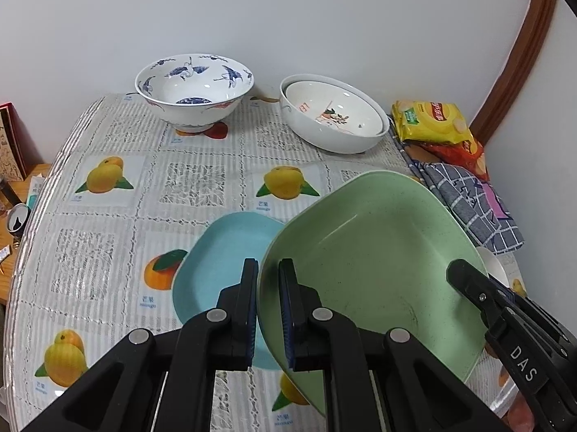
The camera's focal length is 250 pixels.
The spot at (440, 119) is 9.1 cm above the table.
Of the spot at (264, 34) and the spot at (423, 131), the spot at (264, 34) is higher.
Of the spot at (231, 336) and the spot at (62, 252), the spot at (231, 336) is higher.
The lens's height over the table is 24.7 cm.
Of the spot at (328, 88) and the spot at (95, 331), the spot at (95, 331) is lower.
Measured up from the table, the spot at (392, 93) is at 6.3 cm.
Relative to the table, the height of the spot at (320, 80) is 5.7 cm.
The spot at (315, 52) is 10.8 cm above the table.
